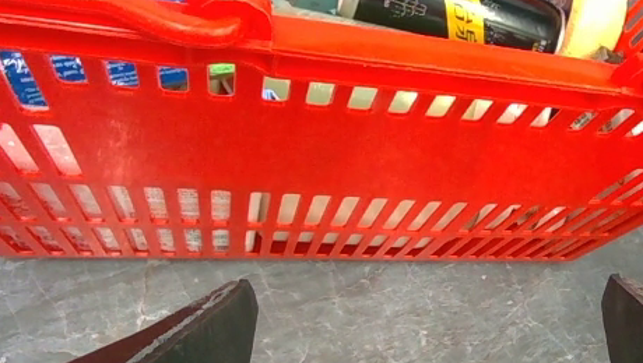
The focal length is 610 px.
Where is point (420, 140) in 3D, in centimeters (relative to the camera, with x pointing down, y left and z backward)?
(-1.7, -4.2, -25.3)

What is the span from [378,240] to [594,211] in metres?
0.130

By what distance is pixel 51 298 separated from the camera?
0.365 metres

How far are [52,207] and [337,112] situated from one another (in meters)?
0.156

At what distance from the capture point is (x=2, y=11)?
169 millimetres

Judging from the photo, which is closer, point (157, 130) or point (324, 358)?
point (157, 130)

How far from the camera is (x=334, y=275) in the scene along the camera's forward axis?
399 mm

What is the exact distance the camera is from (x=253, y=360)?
364mm

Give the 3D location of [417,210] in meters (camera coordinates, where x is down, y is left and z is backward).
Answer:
(0.015, -0.052, -0.320)

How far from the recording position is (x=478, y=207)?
31.8cm

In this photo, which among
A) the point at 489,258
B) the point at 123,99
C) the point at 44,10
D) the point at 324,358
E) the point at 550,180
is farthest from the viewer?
the point at 489,258

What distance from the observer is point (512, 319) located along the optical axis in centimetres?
40.4

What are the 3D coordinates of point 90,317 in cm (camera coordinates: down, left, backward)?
(7.7, 12.7, -36.2)

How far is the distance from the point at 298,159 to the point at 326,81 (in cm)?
7.7

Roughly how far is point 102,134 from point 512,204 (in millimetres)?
199

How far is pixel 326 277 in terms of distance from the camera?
15.64 inches

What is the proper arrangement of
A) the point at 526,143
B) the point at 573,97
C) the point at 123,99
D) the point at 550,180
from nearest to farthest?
the point at 573,97 → the point at 123,99 → the point at 526,143 → the point at 550,180

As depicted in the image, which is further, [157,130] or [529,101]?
[157,130]

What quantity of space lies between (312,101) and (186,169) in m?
0.074

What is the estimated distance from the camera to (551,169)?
281 millimetres

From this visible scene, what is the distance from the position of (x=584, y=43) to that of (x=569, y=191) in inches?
6.03

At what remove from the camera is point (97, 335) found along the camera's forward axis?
35.8 cm

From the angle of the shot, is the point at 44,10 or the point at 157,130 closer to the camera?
the point at 44,10
